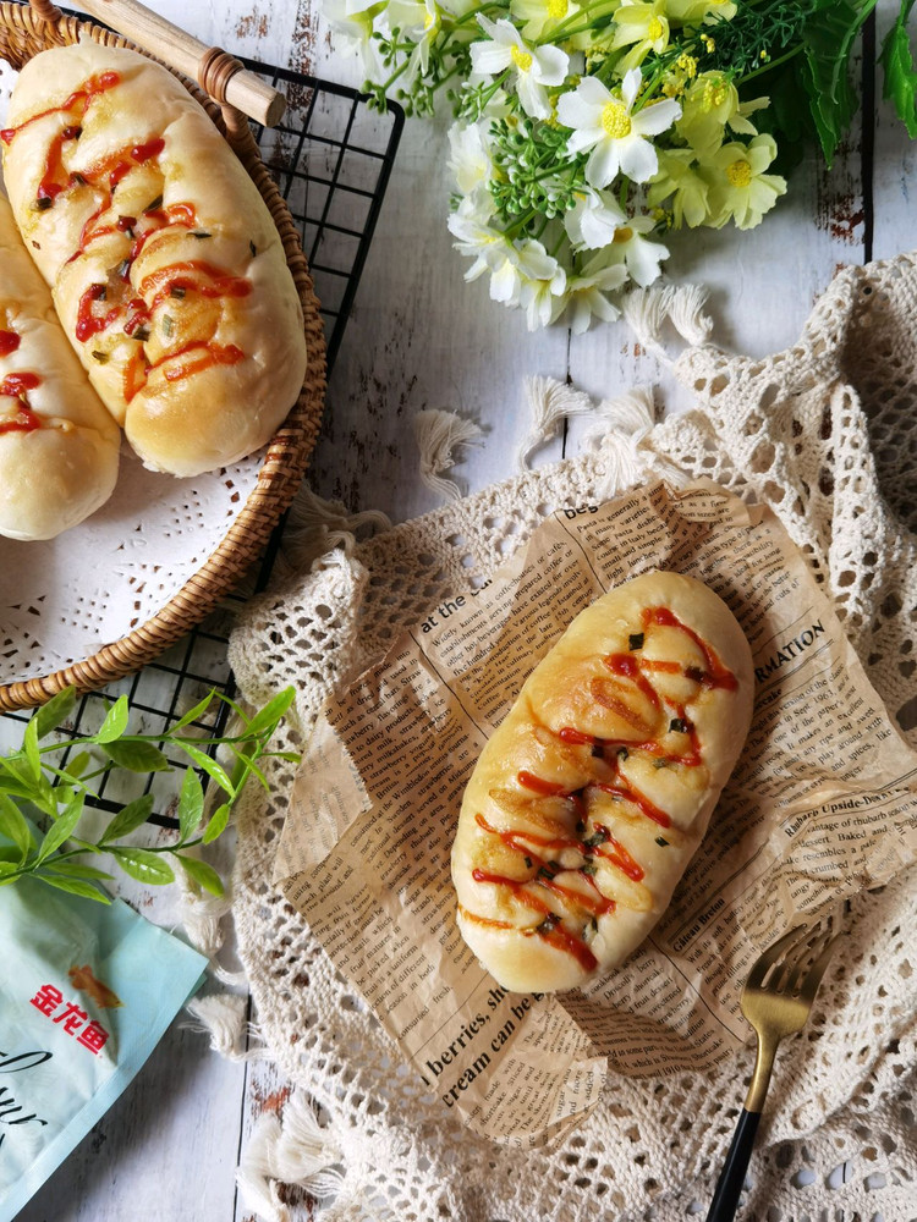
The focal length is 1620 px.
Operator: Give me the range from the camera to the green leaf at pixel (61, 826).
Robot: 19.0 inches
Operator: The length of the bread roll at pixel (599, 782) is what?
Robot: 5.4 inches
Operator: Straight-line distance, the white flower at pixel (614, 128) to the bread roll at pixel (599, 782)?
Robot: 7.8 inches
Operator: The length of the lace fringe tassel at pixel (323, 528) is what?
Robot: 1.4 inches
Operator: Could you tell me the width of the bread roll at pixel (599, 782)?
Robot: 2.8 inches
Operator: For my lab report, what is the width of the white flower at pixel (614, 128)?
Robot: 1.4 inches
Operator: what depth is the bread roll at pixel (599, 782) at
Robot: 20.0 inches
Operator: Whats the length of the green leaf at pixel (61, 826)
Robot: 1.0 inches
